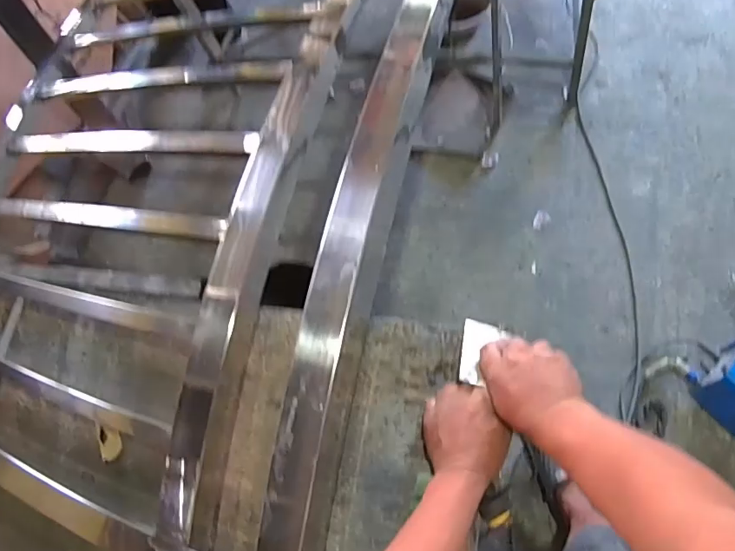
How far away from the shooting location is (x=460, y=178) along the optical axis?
1476mm

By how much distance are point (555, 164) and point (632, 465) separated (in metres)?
1.236

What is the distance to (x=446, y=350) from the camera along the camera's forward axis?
0.608 meters

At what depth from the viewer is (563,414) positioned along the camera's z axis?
0.450 metres

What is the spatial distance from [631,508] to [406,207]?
1.193m

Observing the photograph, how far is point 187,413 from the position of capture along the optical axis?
584mm

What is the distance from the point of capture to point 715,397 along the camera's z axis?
1.091m

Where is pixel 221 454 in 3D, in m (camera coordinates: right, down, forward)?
(-0.181, 0.208, 0.598)

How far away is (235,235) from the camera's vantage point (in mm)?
633

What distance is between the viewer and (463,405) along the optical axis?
52.5 centimetres

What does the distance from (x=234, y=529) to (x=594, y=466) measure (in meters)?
0.439

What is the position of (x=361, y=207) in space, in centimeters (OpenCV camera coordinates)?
(-0.8, -7.5, 59.1)

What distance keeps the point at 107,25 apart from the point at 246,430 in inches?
78.41

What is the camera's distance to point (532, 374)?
1.628ft

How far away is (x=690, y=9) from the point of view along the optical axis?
1501 mm

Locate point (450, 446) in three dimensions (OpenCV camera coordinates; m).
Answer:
(0.080, 0.172, 0.516)
